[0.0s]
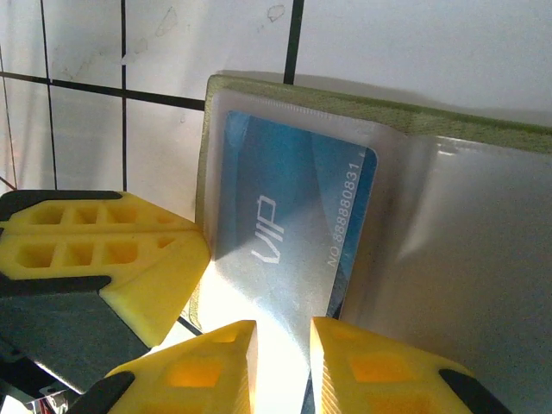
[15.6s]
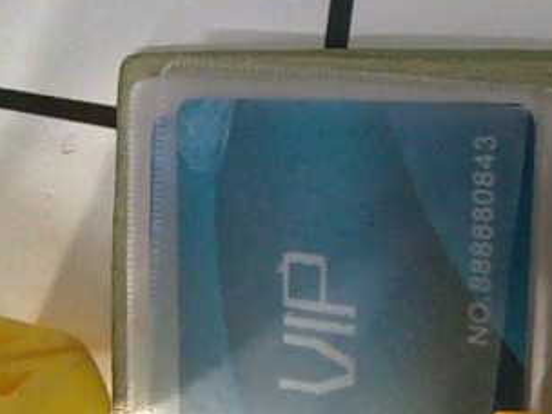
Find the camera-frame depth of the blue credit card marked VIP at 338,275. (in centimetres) 9.7cm.
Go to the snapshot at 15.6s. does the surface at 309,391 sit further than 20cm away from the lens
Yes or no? No.
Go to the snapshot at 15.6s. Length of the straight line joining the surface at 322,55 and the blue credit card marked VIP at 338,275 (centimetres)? 3.3cm.
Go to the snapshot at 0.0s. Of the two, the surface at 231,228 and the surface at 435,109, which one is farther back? The surface at 231,228.
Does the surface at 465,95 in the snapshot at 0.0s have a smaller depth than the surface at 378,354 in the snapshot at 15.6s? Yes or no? Yes.
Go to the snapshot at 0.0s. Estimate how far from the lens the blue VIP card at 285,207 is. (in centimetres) 9.8cm.
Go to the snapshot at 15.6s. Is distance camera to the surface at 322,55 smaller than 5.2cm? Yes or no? No.
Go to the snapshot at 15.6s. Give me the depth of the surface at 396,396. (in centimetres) 9.4cm.
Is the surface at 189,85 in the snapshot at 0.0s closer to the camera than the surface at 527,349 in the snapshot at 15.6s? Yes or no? No.
